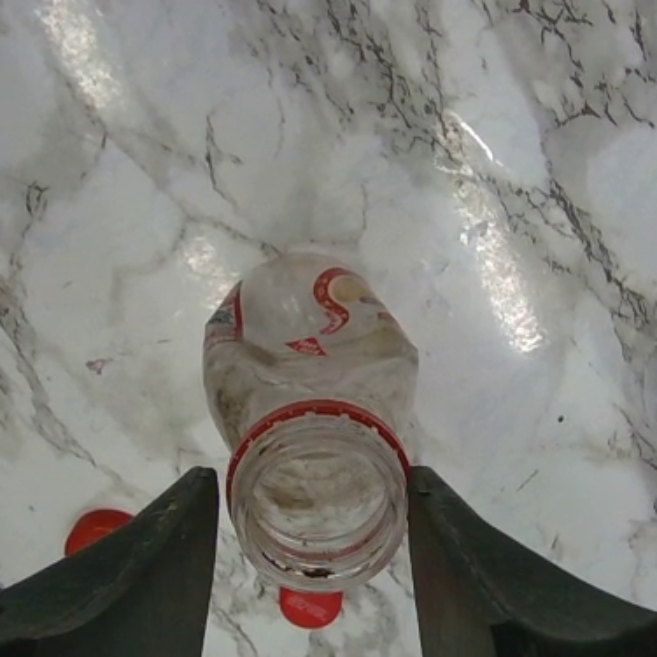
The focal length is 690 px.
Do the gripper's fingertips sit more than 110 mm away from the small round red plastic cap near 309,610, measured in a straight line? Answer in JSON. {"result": true}
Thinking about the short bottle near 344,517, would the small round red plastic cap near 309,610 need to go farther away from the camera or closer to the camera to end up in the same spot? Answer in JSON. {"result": "closer"}
